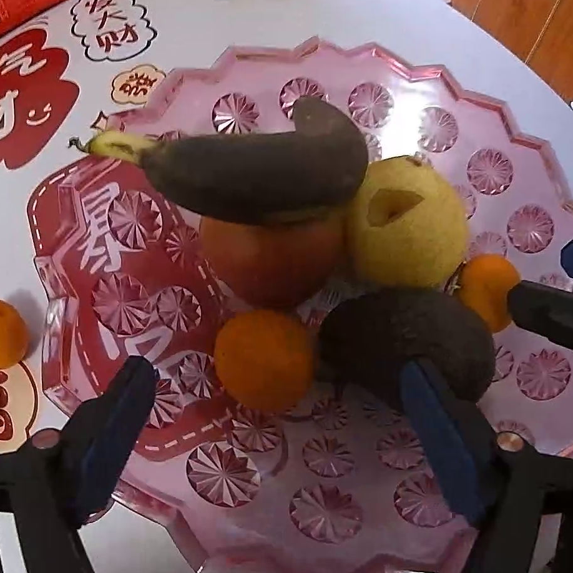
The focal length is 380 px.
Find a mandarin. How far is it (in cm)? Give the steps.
Pixel: (264, 361)
Edge pixels: (264, 309), (264, 413)
Size in pixels = 413 - 309 = 104 px
Physical size ~ 4.3 cm
Distance = focal length * physical size / size in pixels = 380 * 4.3 / 104 = 15.7 cm
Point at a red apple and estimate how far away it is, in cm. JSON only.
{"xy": [270, 258], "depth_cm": 15.8}
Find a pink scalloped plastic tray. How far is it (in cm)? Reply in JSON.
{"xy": [557, 189], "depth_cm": 17.3}
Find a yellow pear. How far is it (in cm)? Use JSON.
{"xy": [407, 230], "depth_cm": 16.3}
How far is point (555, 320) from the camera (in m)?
0.10
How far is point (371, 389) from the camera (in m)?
0.16
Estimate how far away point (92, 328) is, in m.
0.14
